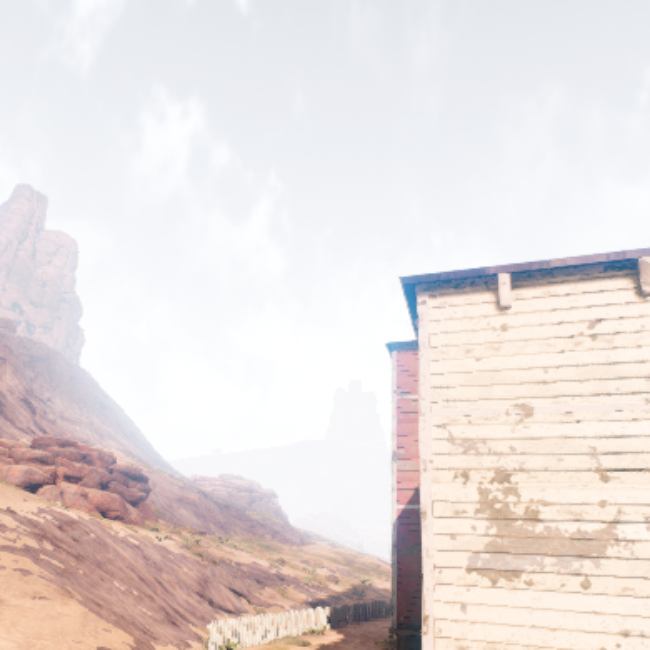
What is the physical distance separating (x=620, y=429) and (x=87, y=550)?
54.7 ft

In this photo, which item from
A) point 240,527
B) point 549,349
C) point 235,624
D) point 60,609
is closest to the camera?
point 549,349

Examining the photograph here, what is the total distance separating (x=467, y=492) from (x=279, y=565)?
32715 millimetres

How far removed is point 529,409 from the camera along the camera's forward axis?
737cm

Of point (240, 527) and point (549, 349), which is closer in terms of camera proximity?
point (549, 349)

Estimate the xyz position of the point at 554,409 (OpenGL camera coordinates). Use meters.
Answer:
(3.06, -1.19, -7.29)

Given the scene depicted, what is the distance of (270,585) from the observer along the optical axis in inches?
1198

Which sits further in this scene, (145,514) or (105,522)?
(145,514)

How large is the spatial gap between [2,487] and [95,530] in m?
3.91

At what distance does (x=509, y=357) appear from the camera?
25.5 feet

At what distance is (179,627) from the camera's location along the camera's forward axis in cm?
1608

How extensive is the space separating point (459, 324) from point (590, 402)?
6.79 ft

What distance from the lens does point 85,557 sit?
16.1 m

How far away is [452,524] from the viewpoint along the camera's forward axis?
22.9 ft

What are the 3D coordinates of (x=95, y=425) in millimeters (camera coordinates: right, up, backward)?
(-30319, -13539, -67281)

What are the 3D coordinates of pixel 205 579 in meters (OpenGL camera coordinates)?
(-5.85, -12.52, -24.28)

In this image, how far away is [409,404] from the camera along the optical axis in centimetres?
1966

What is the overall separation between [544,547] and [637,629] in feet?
4.15

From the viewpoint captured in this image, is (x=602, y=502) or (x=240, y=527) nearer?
(x=602, y=502)

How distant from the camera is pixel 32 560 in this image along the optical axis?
13.1m

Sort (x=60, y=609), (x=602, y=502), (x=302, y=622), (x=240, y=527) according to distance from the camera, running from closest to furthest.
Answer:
(x=602, y=502), (x=60, y=609), (x=302, y=622), (x=240, y=527)

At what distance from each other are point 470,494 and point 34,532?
47.5ft

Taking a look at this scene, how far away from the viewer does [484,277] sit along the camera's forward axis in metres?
8.37
